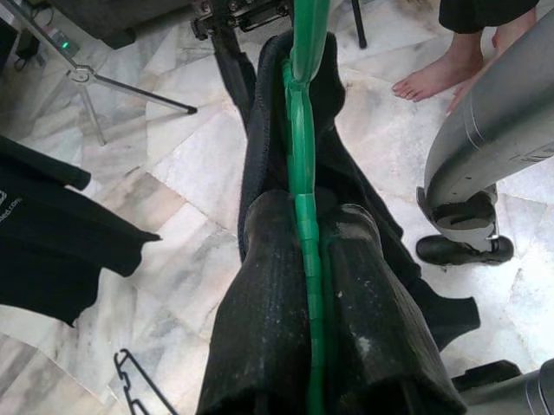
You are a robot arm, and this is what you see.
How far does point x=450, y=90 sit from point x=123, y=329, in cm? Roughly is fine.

113 cm.

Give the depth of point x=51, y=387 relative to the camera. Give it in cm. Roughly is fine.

101 cm.

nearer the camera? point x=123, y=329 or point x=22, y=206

Point x=22, y=206.

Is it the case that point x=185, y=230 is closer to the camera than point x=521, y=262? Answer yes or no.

No.

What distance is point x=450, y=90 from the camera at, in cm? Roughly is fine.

93 cm.

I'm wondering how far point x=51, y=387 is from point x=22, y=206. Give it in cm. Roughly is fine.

65 cm.

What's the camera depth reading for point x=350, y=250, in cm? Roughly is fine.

7 cm.

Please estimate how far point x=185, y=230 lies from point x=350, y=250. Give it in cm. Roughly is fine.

102 cm.

